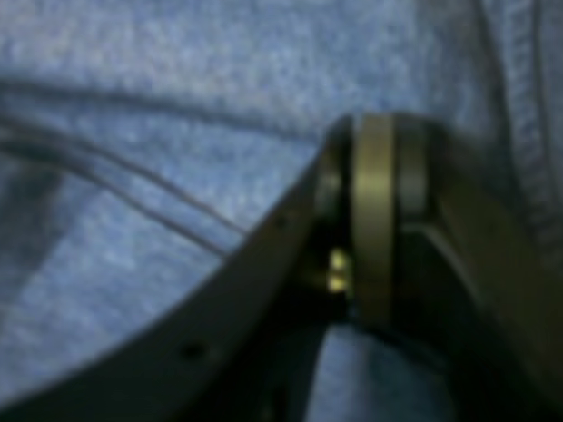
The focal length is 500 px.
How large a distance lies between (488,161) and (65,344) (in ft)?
0.37

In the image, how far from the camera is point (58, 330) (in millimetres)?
140

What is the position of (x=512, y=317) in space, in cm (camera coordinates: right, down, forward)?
(2.9, 1.4, 6.0)

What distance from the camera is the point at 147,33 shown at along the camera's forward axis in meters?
0.12

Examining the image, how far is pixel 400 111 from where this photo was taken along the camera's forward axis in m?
0.11

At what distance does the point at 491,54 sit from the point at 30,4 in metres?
0.11

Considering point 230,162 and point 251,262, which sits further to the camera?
point 230,162

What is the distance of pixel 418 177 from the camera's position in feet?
0.30

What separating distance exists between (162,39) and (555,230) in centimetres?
10.0

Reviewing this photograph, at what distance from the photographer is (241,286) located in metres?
0.07

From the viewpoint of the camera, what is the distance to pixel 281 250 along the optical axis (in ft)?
0.27

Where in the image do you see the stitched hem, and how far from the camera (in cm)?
[528,124], 10.0 cm

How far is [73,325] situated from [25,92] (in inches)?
2.28

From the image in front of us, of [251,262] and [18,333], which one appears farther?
[18,333]

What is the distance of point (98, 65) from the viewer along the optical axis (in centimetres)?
12.4

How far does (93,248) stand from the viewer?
0.14m

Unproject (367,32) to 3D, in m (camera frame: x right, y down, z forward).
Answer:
(0.019, -0.040, 0.107)
